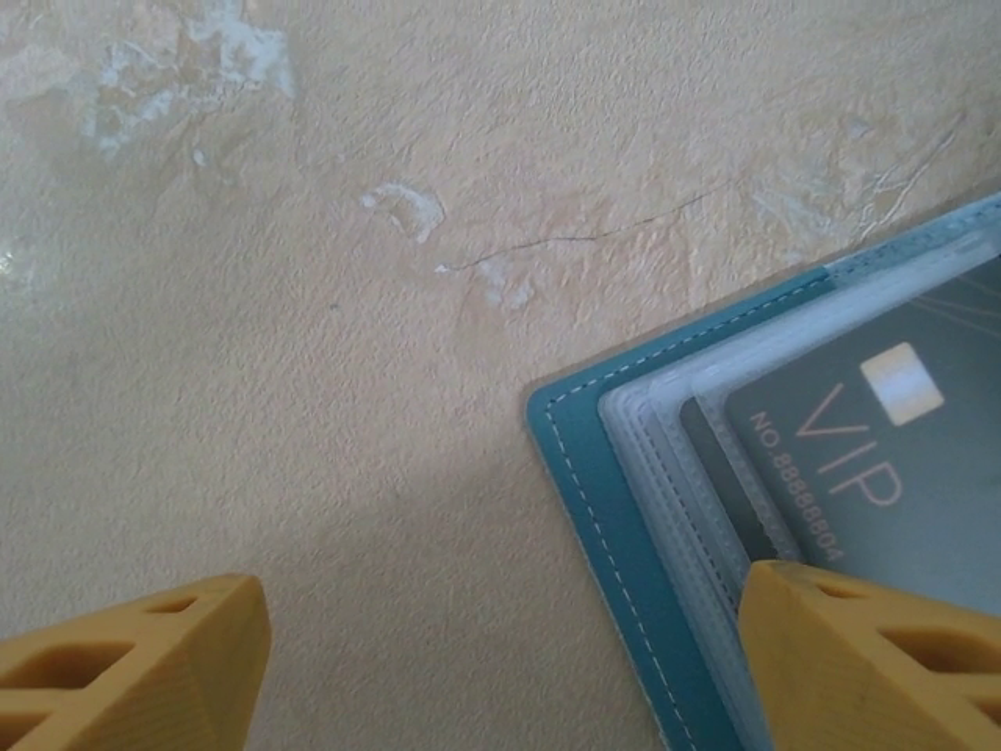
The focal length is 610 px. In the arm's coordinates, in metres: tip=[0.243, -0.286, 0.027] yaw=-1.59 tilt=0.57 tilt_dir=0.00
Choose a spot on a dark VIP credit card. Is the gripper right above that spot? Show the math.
Dark VIP credit card: at (900, 446)
Where the gripper would land: (499, 576)
Offset right in the image ≈ 0.061 m
Offset up in the image ≈ 0.022 m
Image right, in the arm's axes = (cos(yaw), sin(yaw)) = (cos(-1.59), sin(-1.59)) = (-0.019, -1.000)
Image up, in the arm's axes = (-sin(yaw), cos(yaw)) = (1.000, -0.019)
Move = offset right × image right + offset up × image up = 0.061 × (-0.019, -1.000) + 0.022 × (1.000, -0.019) = (0.021, -0.061) m
Goal = tip + move = (0.243, -0.286) + (0.021, -0.061) = (0.264, -0.347) m
Length of the move = √(0.021² + (-0.061)²) = 0.065 m
Lined up (within 0.02 m)? 0.065 ≥ 0.02, so no
